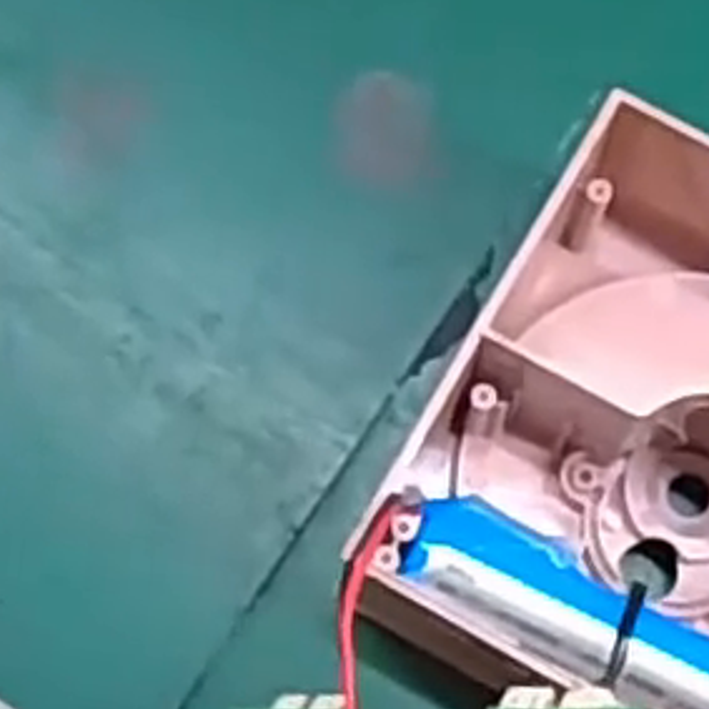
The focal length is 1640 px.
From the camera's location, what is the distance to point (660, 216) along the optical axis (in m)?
0.34

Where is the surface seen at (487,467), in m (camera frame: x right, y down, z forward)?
(0.026, 0.022, 0.322)

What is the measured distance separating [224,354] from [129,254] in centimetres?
3.0

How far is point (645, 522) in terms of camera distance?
31.7 centimetres

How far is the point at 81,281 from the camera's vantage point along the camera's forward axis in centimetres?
34.0

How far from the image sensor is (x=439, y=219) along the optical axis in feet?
1.13

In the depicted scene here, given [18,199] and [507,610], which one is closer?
[507,610]

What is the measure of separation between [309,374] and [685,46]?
109 mm

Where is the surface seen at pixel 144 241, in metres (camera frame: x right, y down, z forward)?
(-0.044, -0.023, 0.342)

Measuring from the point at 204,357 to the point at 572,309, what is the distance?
75 mm

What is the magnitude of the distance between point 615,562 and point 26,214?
140mm

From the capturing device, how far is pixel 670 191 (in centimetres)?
33.4

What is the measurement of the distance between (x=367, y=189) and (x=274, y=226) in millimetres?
21

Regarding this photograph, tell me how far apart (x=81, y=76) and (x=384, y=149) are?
6.7 cm

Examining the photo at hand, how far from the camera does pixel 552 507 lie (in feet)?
1.04

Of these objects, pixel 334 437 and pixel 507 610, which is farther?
pixel 334 437

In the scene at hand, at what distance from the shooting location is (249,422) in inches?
13.08

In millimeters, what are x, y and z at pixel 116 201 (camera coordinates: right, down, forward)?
(-50, -32, 344)

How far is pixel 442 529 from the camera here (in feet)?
0.98

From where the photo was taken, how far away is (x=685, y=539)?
1.040 ft

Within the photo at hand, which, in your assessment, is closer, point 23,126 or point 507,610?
point 507,610
